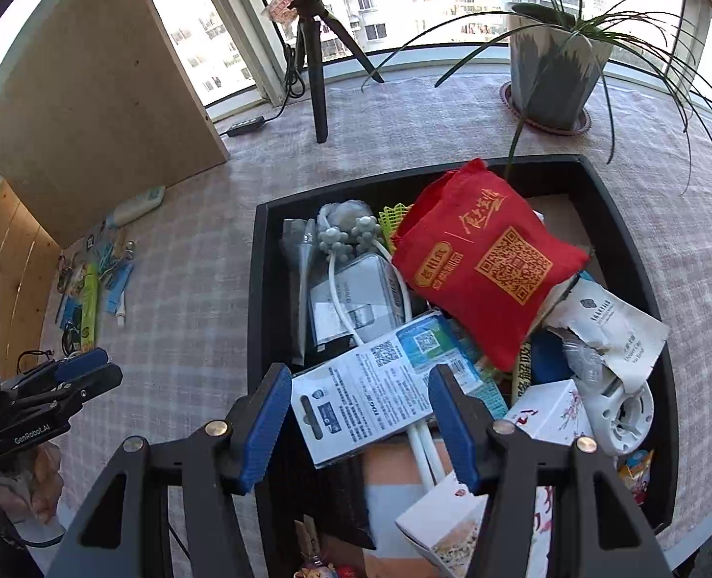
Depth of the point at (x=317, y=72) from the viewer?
27.1cm
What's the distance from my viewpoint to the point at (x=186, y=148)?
33.3cm
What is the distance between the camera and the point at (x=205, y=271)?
29.9cm
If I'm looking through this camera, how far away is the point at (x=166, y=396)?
25.3cm
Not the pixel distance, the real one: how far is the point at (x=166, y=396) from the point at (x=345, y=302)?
22.1cm
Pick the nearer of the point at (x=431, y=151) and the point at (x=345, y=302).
the point at (x=345, y=302)
